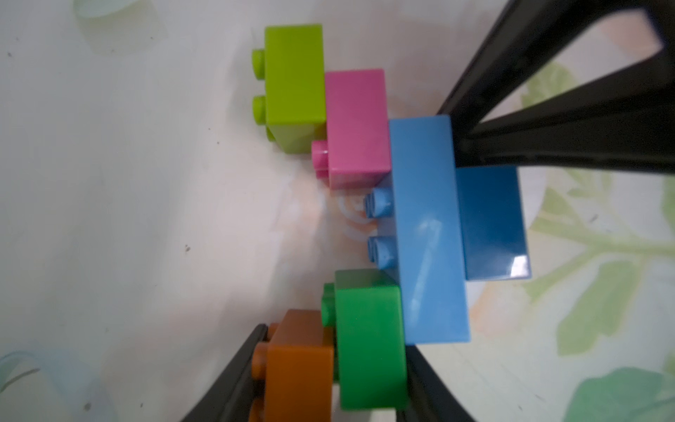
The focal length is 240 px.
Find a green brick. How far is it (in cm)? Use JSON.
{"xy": [369, 315], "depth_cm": 7.4}
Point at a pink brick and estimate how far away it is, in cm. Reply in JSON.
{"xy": [357, 163], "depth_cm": 8.1}
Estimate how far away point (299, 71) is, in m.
0.09
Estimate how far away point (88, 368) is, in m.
0.10
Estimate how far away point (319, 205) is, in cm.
10.9
